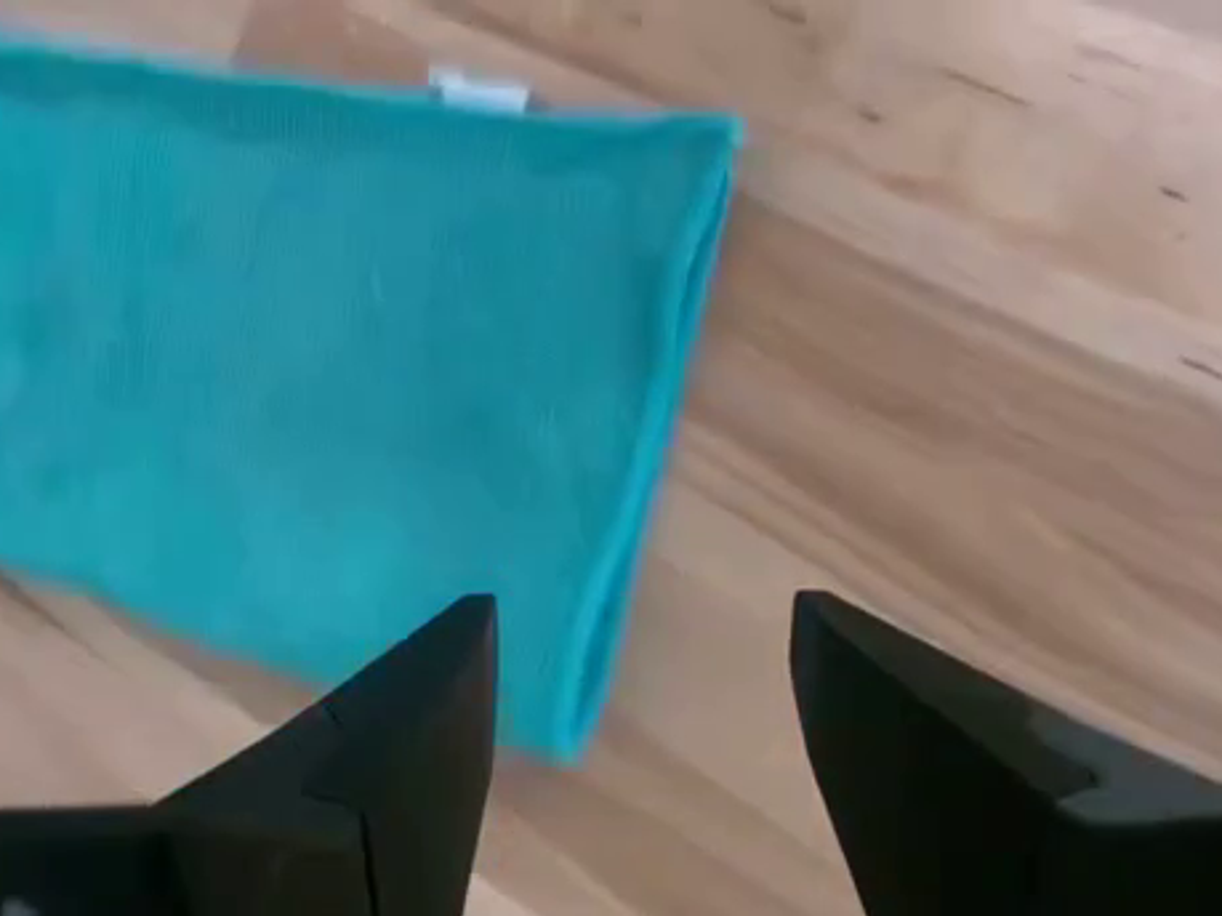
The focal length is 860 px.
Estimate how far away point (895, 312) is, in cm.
17.5
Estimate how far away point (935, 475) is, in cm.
17.3
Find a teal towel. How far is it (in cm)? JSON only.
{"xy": [211, 336], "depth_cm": 22.0}
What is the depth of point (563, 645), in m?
0.195
